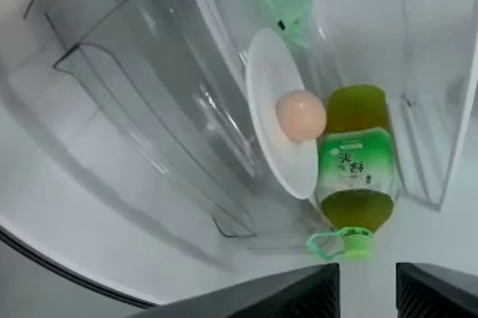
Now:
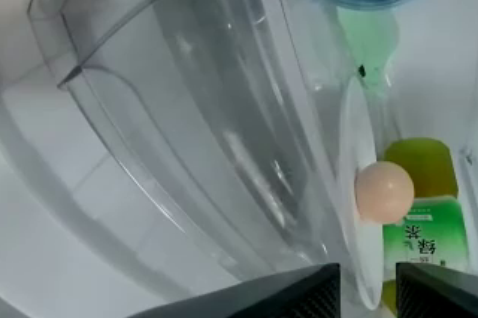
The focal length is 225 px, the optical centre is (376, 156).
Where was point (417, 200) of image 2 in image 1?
[348, 132]
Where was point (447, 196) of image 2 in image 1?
[377, 128]
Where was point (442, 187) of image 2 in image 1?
[373, 121]
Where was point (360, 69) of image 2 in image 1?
[280, 23]
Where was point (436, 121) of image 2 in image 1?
[374, 71]
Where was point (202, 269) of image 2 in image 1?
[175, 210]
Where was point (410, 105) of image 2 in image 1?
[347, 58]
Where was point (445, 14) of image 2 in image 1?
out of view
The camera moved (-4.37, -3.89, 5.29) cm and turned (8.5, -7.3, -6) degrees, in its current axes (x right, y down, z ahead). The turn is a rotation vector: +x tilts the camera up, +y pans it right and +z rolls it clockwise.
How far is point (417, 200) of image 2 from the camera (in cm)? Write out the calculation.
Match in image 1: (348, 132)
Lens distortion: small
With the camera's turn undone = (348, 132) rotated by (-8.5, 7.3, 6) degrees = (378, 164)
Shift in x = 378 - 417 = -39 px
Pixels from centre = 378 - 376 = 2 px
Depth = (focal length * move right - pixels from centre * move ahead) / shift = (225 * (-4.37) - 2 * 5.29) / (-39) = (-983.25 - 10.58) / (-39) = -993.83 / (-39) = 25.5 cm
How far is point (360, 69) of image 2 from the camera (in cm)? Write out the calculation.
Match in image 1: (280, 23)
Lens distortion: too large to triangulate
Depth: about 17.1 cm
